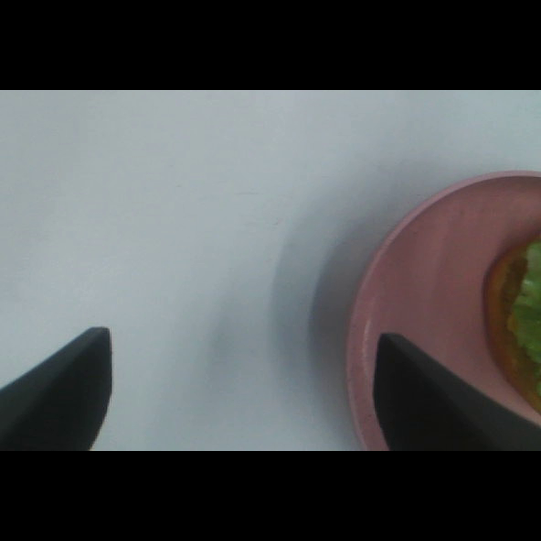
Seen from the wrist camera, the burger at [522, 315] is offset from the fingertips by 13.4 centimetres right.
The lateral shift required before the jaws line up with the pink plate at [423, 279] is 10.0 centimetres right.
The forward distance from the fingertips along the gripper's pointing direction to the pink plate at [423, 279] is 12.8 centimetres.
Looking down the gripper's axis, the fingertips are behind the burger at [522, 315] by 9.2 centimetres.
